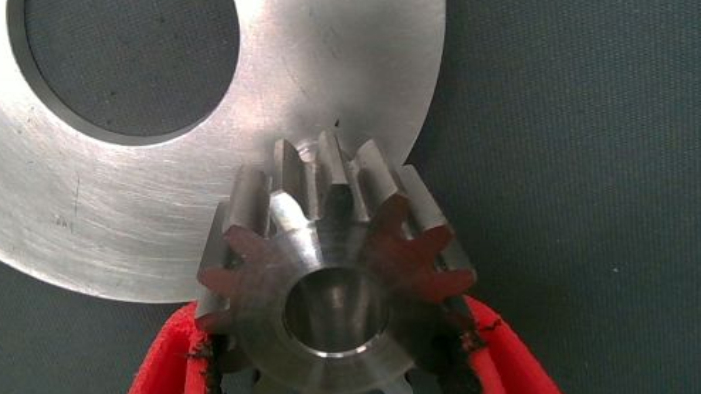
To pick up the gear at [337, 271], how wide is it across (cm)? 4.0
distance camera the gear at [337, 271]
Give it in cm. 8.0
